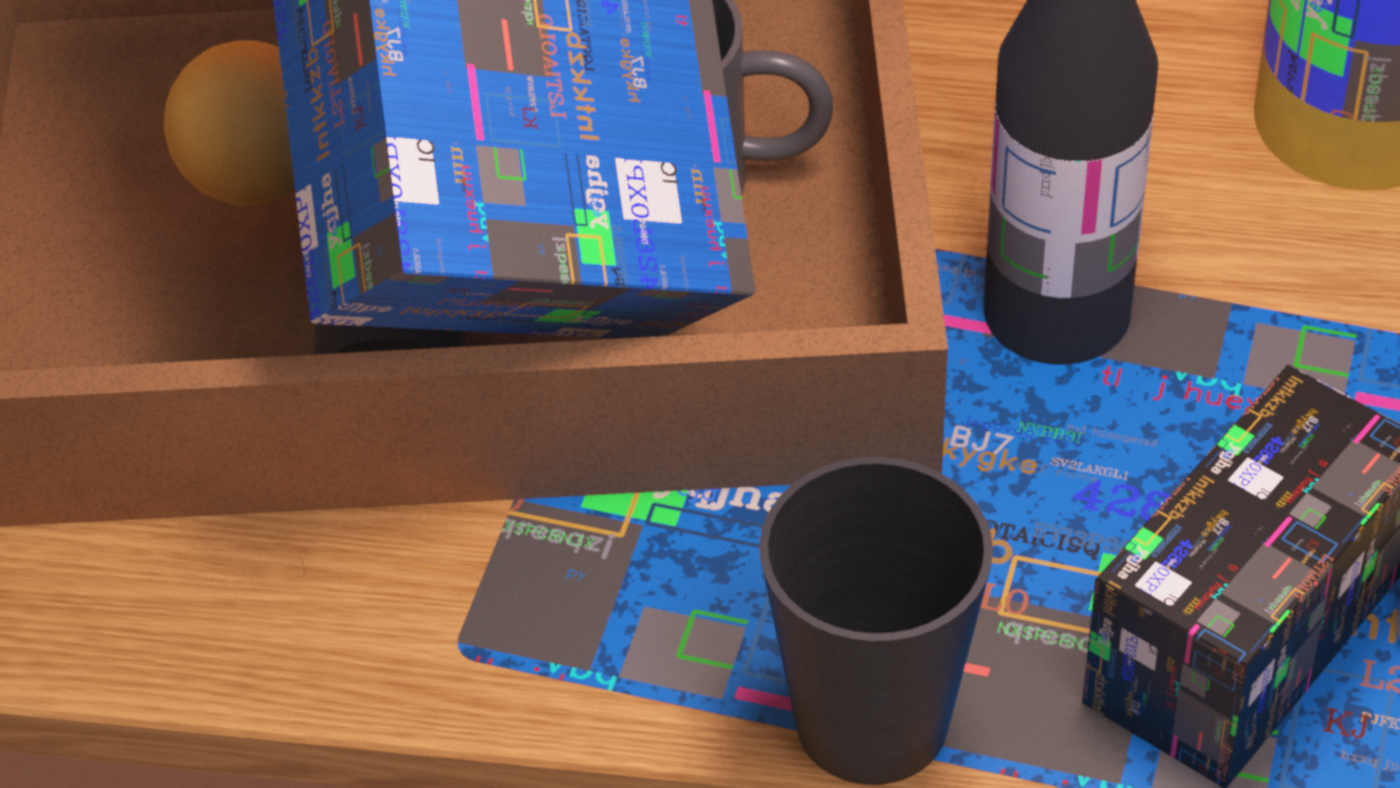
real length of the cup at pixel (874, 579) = 12 centimeters
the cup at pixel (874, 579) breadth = 7 centimeters
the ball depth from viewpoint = 127 centimeters
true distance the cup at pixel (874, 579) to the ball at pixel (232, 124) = 32 centimeters
